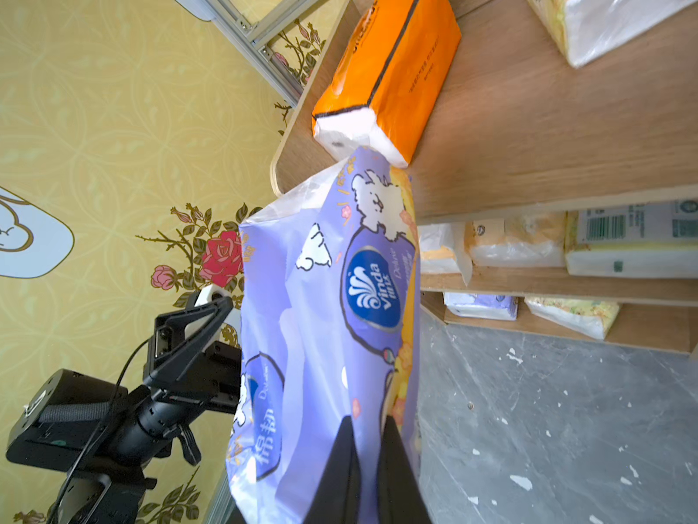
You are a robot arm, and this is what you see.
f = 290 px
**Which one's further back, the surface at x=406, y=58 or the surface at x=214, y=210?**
the surface at x=214, y=210

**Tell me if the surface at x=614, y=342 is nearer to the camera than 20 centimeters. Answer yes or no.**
no

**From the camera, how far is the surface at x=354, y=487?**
6.7 centimeters

